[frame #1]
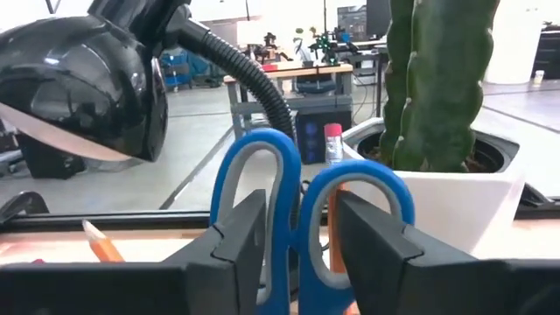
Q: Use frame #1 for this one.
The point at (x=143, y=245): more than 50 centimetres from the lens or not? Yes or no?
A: No
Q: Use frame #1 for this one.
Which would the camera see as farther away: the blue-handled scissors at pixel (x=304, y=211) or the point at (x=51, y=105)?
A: point at (x=51, y=105)
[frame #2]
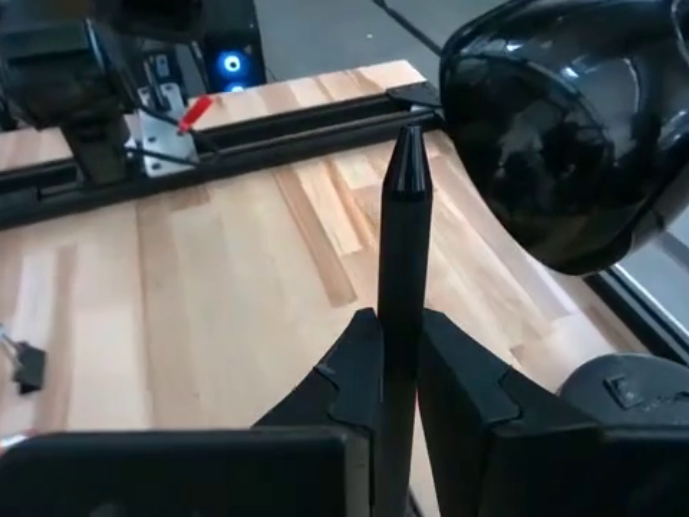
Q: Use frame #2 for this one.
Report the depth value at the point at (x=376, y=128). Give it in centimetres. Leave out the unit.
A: 53.6
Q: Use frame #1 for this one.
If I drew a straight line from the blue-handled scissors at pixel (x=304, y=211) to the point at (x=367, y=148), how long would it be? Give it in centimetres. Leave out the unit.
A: 17.6
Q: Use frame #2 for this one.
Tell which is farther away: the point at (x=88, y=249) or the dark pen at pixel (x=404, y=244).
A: point at (x=88, y=249)
